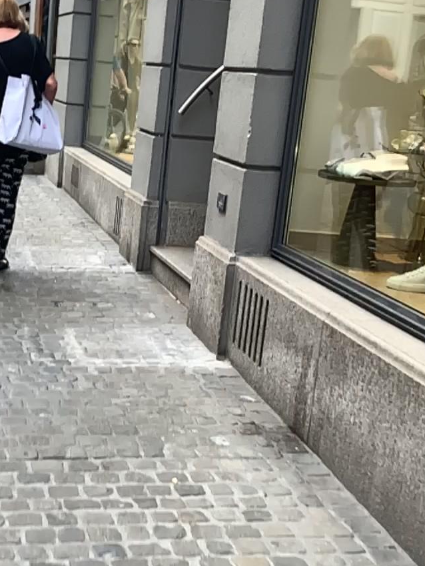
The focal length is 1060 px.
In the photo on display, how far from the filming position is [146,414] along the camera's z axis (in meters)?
3.99

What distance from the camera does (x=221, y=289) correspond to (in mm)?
4834

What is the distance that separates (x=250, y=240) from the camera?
4.81m

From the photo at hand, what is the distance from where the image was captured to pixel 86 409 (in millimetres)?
3969

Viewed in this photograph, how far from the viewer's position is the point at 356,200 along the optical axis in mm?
4918

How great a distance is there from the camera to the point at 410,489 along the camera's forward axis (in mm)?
3078

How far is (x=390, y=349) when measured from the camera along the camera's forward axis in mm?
3327

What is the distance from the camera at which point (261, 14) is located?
4.56 metres

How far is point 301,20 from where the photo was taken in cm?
454
